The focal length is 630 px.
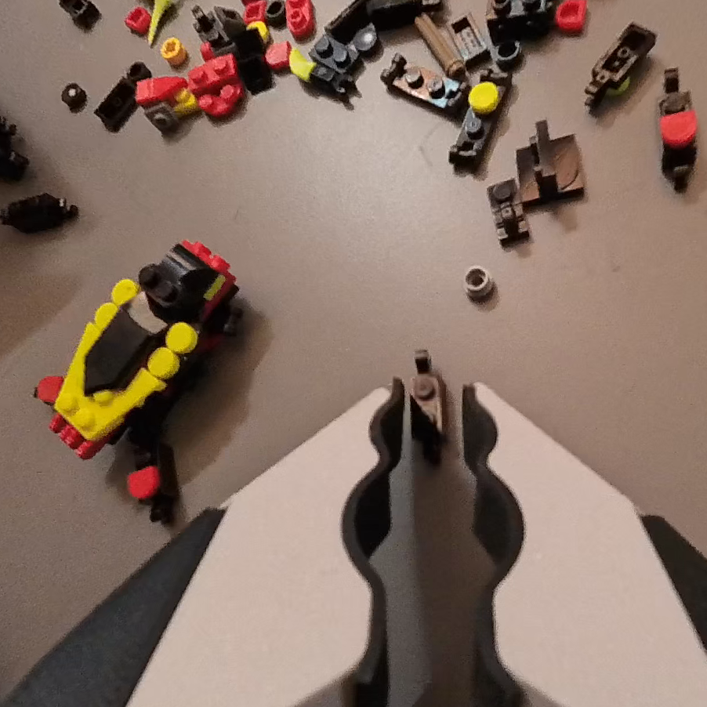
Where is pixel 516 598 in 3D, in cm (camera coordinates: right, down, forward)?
(2.1, 3.2, 7.4)

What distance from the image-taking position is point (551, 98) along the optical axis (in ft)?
0.58

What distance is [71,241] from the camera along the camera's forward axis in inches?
9.15

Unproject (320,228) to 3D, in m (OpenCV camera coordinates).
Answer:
(-0.007, -0.033, 0.194)

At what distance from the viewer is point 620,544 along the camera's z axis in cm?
8.1

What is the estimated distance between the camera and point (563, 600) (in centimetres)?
7.3

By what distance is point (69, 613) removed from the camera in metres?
0.18

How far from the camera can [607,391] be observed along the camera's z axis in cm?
14.4

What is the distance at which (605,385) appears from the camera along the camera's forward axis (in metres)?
0.14

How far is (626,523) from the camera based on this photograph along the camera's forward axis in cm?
8.4

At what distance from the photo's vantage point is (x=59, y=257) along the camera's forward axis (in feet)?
0.76
